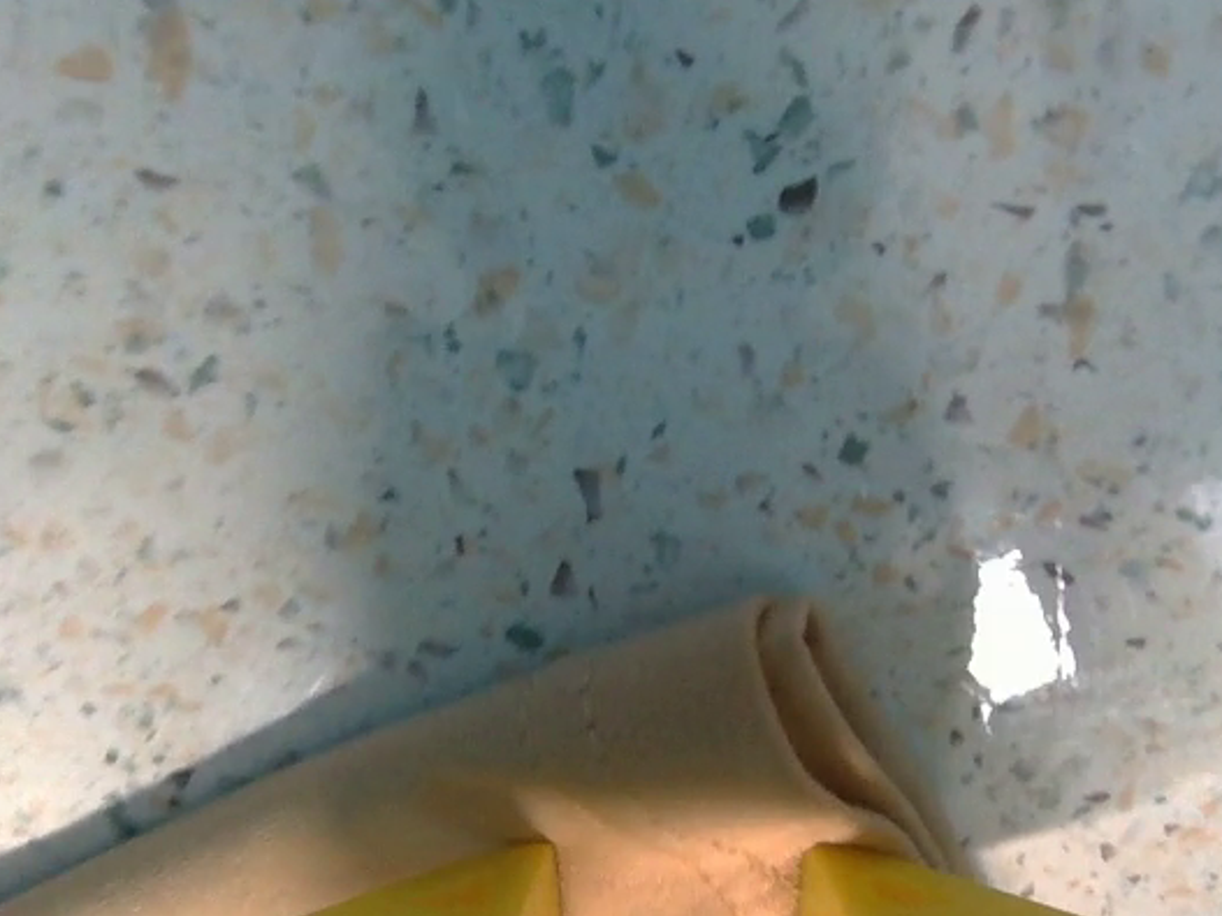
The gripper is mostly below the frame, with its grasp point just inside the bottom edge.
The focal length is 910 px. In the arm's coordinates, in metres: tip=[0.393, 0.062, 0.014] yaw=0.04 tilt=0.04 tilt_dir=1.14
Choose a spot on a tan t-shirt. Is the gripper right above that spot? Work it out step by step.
Tan t-shirt: at (664, 750)
Going straight down, the gripper lands at: (680, 886)
Gap right in the picture ≈ -0.001 m
Gap up in the picture ≈ 0.021 m
Picture right, in the arm's axes = (cos(yaw), sin(yaw)) = (cos(0.04), sin(0.04)) = (0.999, 0.040)
Picture up, in the arm's axes = (-sin(yaw), cos(yaw)) = (-0.040, 0.999)
Move = gap right × picture right + gap up × picture up = -0.001 × (0.999, 0.040) + 0.021 × (-0.040, 0.999) = (-0.002, 0.021) m
New position = tip + move = (0.393, 0.062) + (-0.002, 0.021) = (0.391, 0.083) m
Length of the move = √((-0.002)² + 0.021²) = 0.021 m
Lined up (within 0.02 m)? 0.021 ≥ 0.02, so no
